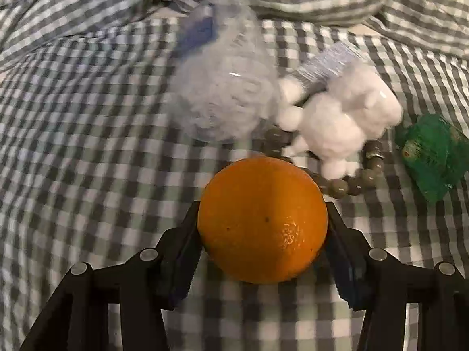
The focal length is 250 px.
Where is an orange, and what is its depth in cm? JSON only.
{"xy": [262, 219], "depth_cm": 8.4}
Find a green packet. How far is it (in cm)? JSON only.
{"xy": [435, 157], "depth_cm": 12.6}
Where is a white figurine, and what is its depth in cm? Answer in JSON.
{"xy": [342, 120], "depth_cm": 13.3}
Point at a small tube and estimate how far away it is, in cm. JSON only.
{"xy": [328, 66], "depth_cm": 19.4}
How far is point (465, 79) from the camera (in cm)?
20.9
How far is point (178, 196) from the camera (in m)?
0.13
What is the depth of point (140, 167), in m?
0.14
